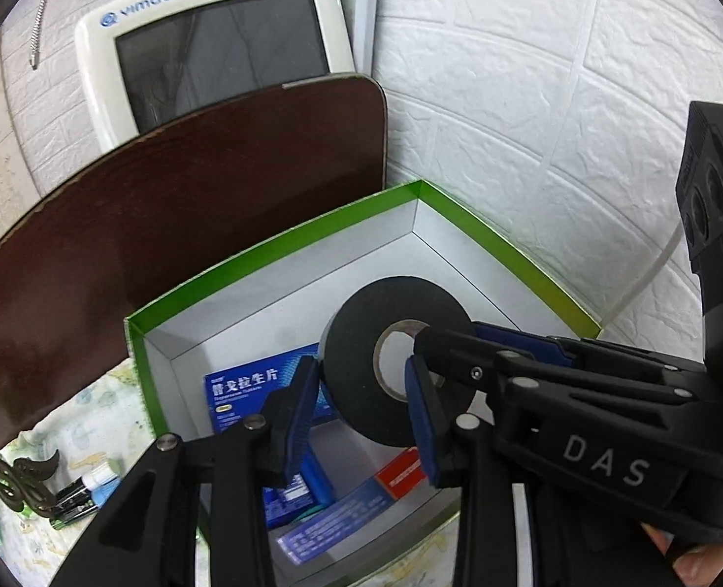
1. Estimate the distance between the camera and the spot at pixel 451,100. Reply in plain English.
The spot at pixel 451,100 sits about 19.4 centimetres away.
2. please estimate depth for the matt black tape roll
Reply in plain English. If something is missing from the image, reply skip.
I'd estimate 23.0 centimetres.
3. Tell me how far into the scene the spot at pixel 162,132 sits, measured from the camera. Reply in plain English.
Roughly 12.5 centimetres from the viewpoint.
4. Compute the norm of the vector from the green-rimmed box located at 504,242 to the spot at pixel 522,71. Reply in plain English. If something is missing from the image, reply skip.
~13.2 centimetres
5. Tell me the distance between the camera and the smooth cardboard box located at 277,252. Reply in plain English. If something is missing from the image, reply skip.
The camera is 21.9 centimetres from the smooth cardboard box located at 277,252.
